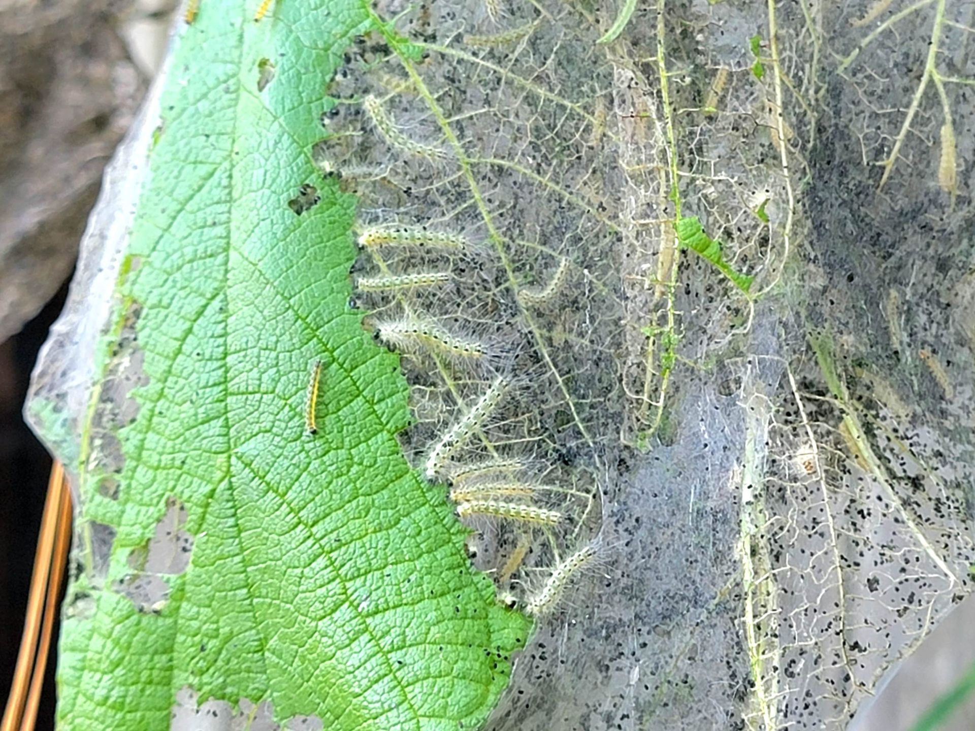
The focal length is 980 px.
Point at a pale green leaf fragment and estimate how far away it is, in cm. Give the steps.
Position in the image: (709, 250)
Endpoints: (678, 220), (748, 288)
Span in pixels = √((748 − 678)² + (288 − 220)²) = 98 px
True span ≈ 1.3 cm
Distance from the camera = focal length × true span ÷ span in pixels = 980 × 1.3 ÷ 98 = 13.0 cm
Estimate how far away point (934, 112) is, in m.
0.144
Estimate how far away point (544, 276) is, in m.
0.127
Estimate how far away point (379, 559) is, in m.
0.110
